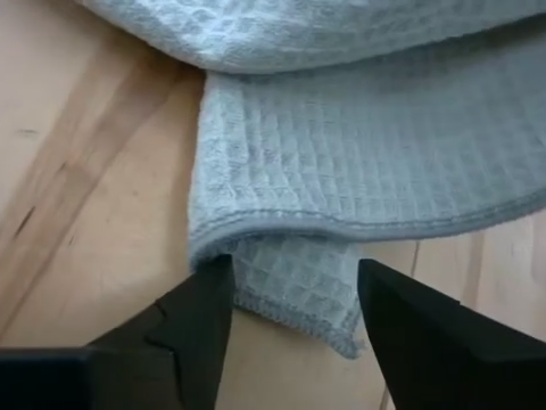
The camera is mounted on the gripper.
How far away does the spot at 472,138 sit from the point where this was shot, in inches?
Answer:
around 4.1 inches
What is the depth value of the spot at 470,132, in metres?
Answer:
around 0.105 metres
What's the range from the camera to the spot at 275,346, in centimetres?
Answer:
around 11.3 centimetres
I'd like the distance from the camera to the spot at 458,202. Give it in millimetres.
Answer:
around 102 millimetres
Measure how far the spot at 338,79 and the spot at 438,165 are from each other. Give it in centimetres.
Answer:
around 4.2 centimetres
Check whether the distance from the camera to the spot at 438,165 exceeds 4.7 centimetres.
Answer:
yep
